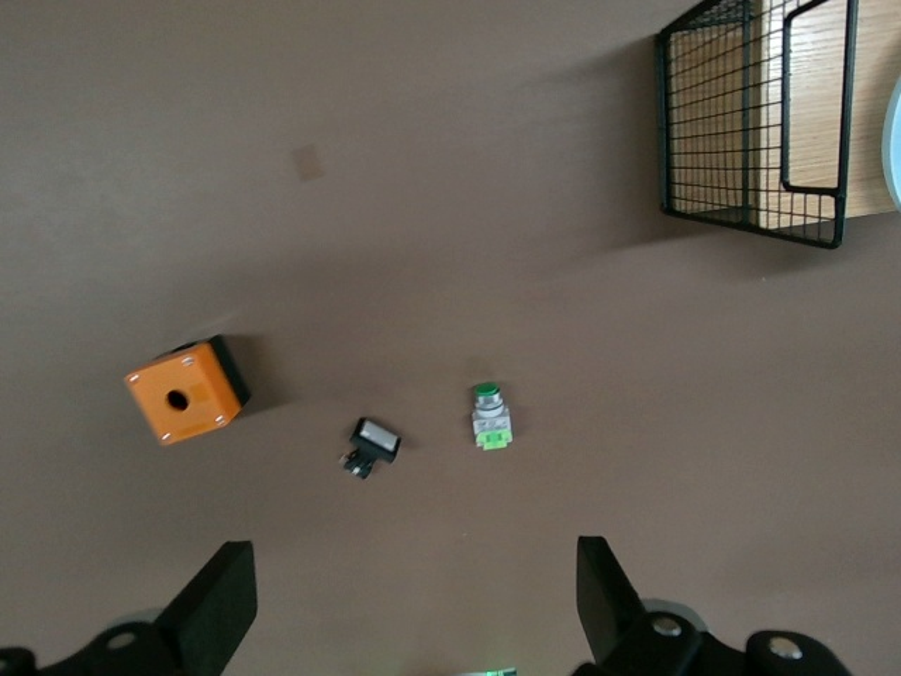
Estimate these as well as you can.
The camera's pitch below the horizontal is 73 degrees.
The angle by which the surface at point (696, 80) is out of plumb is 2 degrees.
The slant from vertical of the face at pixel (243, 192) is 90 degrees.
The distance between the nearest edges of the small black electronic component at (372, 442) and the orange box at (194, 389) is 11.1cm.
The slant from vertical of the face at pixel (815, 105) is 87 degrees.
